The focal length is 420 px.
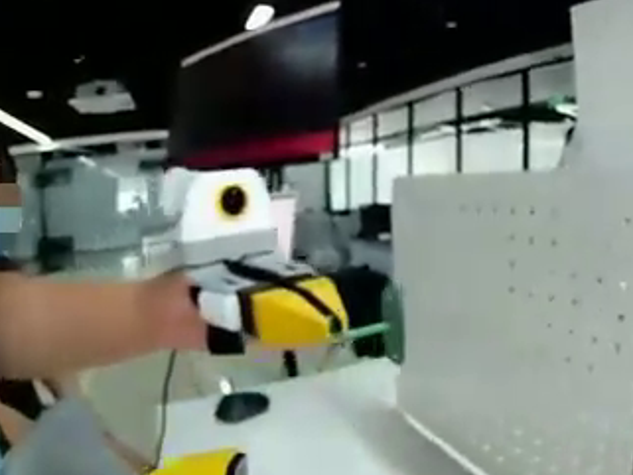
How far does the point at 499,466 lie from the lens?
0.399 m

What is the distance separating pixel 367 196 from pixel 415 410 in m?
5.459

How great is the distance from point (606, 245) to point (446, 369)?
0.932 feet

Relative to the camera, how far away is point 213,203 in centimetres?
29.2

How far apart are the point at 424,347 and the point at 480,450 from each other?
0.518 ft

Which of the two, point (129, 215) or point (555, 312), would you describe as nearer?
point (555, 312)

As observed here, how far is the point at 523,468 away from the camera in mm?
361

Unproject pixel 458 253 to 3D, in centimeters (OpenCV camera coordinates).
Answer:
(16.0, 1.8, 45.4)

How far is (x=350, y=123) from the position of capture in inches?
237.22

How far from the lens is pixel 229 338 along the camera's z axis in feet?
1.049

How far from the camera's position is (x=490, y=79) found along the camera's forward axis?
4.043 meters

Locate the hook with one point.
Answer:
[387, 322]

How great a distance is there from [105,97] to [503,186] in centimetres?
533.2

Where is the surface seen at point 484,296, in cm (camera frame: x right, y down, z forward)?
(17.6, 6.3, 41.5)

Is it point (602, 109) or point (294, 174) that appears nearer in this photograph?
point (602, 109)

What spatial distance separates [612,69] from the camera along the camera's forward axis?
6.864ft

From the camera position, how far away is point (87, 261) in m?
4.890

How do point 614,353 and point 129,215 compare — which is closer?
point 614,353
